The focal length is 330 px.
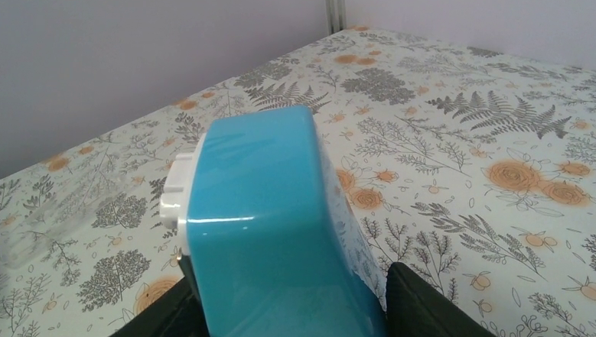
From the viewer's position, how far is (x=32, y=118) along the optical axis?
49.6 centimetres

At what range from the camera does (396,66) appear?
0.537 m

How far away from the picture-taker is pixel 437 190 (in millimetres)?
316

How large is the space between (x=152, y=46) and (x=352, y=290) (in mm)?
598

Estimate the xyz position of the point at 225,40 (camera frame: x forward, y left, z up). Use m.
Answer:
(0.626, 0.139, 0.246)

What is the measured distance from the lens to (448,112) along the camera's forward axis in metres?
0.414

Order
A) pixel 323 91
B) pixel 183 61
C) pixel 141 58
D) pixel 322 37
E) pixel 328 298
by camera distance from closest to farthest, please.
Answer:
pixel 328 298 < pixel 323 91 < pixel 141 58 < pixel 183 61 < pixel 322 37

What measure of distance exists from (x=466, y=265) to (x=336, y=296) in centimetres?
22.9

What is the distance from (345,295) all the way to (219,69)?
0.640 m

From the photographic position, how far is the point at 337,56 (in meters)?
0.609

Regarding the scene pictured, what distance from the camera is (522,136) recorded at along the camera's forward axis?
0.356 metres

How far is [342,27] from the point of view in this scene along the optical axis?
76.2cm

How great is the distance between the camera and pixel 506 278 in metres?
0.239

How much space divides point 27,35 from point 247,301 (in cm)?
57.5

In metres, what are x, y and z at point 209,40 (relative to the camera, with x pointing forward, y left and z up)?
(0.608, 0.165, 0.239)

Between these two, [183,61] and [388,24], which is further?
[388,24]

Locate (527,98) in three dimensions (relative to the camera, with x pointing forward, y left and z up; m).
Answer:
(0.410, -0.289, 0.089)

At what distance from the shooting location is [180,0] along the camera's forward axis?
1.804 ft

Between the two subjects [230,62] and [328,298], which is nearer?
[328,298]

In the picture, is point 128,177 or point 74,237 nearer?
point 74,237

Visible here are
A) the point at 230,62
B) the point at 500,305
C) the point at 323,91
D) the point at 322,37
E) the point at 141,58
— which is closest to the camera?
the point at 500,305

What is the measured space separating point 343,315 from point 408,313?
1.8cm

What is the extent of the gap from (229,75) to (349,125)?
13.43 inches
